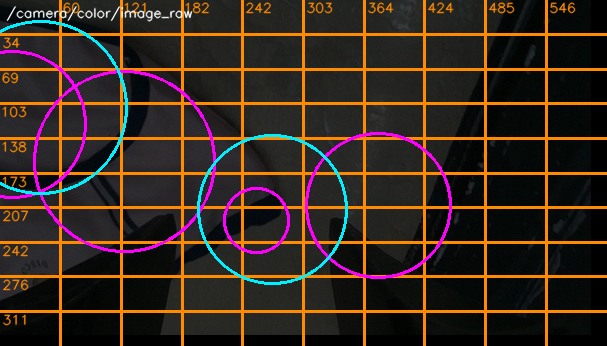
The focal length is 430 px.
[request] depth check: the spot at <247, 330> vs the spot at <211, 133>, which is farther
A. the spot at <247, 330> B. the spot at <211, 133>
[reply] A. the spot at <247, 330>
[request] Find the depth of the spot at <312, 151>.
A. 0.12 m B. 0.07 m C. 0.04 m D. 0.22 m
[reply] D. 0.22 m
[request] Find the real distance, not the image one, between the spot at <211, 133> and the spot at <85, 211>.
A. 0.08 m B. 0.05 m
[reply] A. 0.08 m
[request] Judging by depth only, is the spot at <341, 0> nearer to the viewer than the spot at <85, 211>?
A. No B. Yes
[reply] B. Yes
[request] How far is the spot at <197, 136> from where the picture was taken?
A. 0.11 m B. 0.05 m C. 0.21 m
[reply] C. 0.21 m
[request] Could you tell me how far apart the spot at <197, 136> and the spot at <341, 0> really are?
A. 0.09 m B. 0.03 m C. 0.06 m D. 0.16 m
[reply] A. 0.09 m
